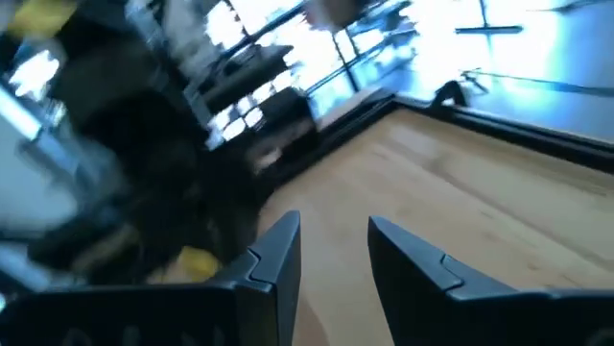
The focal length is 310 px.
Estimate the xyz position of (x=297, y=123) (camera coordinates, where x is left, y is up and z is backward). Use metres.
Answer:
(0.010, 0.032, -0.202)

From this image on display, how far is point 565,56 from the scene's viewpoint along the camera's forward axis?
198.4 cm

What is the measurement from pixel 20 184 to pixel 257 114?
11.203 feet

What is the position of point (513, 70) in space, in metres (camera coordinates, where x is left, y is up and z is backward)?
(-1.392, 0.706, -2.142)

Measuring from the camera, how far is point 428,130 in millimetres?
506

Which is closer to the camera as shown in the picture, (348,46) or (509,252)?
(509,252)

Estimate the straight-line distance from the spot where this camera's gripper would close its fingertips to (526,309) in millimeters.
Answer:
71

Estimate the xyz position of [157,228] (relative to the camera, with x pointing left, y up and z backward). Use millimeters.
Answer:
(85, -30, -168)

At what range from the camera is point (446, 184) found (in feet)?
1.293

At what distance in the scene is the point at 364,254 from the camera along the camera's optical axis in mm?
370

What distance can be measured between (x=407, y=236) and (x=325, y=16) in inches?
92.37

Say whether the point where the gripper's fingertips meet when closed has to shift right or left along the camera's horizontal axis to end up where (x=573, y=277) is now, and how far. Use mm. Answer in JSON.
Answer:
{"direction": "right", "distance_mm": 199}

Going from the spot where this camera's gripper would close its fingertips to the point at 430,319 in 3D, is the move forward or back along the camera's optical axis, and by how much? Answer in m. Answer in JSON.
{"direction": "back", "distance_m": 0.045}

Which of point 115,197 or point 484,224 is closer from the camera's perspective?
point 115,197

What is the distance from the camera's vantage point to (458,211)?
0.352m

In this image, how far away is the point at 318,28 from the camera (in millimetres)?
2360

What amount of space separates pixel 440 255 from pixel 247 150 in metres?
0.141

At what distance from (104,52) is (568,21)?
312.0 cm

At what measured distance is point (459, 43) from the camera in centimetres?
293.0

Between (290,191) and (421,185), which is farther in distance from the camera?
(290,191)

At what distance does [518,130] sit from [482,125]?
5.1cm

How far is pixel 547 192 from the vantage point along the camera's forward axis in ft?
1.040

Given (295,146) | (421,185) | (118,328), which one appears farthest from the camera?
(421,185)

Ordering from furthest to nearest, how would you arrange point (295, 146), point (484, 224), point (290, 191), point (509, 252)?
point (290, 191)
point (484, 224)
point (509, 252)
point (295, 146)

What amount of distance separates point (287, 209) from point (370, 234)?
425 millimetres

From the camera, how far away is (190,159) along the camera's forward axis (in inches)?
7.23

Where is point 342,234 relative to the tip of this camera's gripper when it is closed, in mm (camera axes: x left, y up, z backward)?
(-29, -64, -302)
